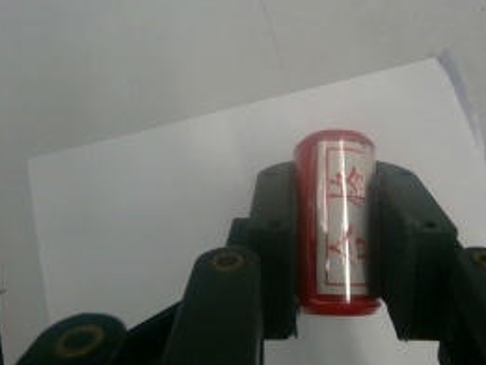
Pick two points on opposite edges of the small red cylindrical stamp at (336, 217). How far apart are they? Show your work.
Physical span ≈ 4.3 cm
Edges: (334, 130), (339, 313)
Apparent span = √((339 - 334)² + (313 - 130)²) = 183 px
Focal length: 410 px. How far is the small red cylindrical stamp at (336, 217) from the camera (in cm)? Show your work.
Distance = focal length · physical span / apparent span = 410 · 4.3 / 183 = 9.6 cm
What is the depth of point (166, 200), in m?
0.133
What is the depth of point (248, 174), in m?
0.136
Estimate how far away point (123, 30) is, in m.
0.148
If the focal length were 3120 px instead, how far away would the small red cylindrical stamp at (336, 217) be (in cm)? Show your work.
Distance = focal length · physical span / apparent span = 3120 · 4.3 / 183 = 73.3 cm
